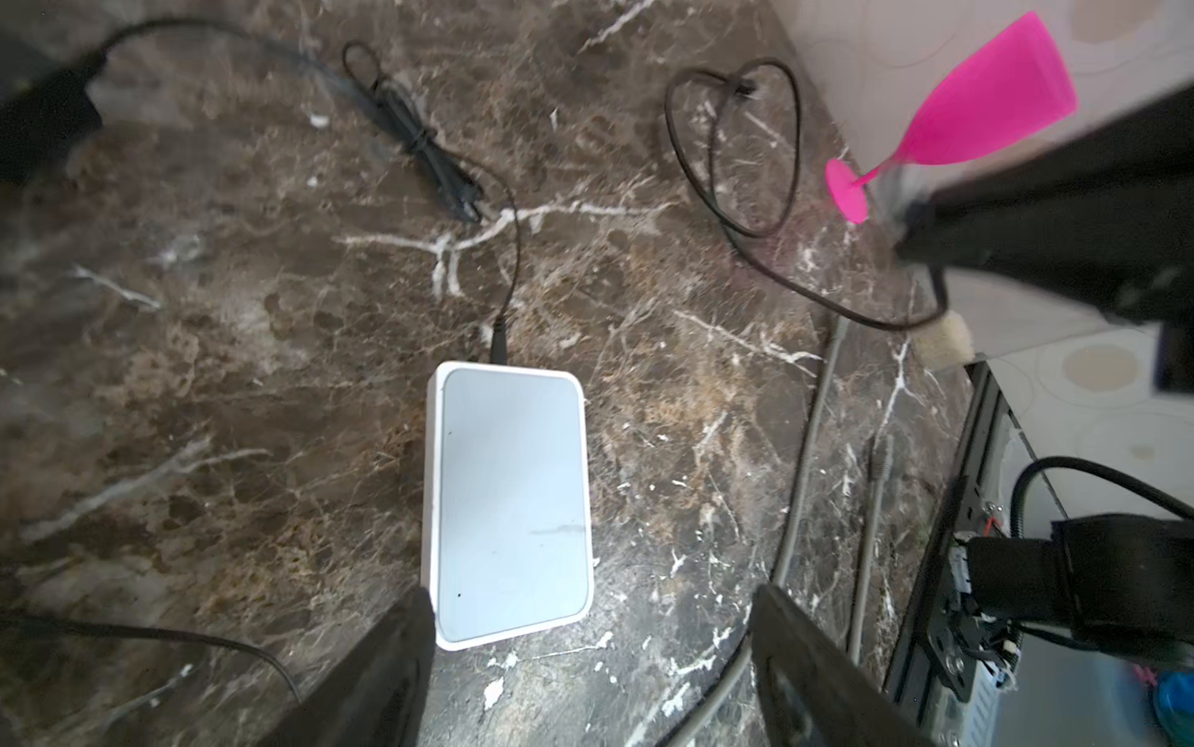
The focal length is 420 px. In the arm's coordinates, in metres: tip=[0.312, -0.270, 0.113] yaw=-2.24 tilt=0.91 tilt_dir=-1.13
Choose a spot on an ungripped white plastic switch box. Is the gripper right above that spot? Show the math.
Ungripped white plastic switch box: pixel (511, 499)
Spot straight below the gripper: (477, 576)
Gap right in the image: about 0.012 m
Gap up in the image: about 0.028 m
Image right, in the arm's axes = (cos(yaw), sin(yaw)) = (cos(-2.24), sin(-2.24)) = (-0.620, -0.784)
Image up, in the arm's axes = (-sin(yaw), cos(yaw)) = (0.784, -0.620)
Move = gap right * image right + gap up * image up = 0.012 * (-0.620, -0.784) + 0.028 * (0.784, -0.620) = (0.015, -0.027) m
New position = tip + move = (0.312, -0.270) + (0.015, -0.027) = (0.327, -0.297) m
Distance to move = sqrt(0.015^2 + (-0.027)^2) = 0.031 m
Lined up (within 0.02 m)? 0.031 >= 0.02, so no
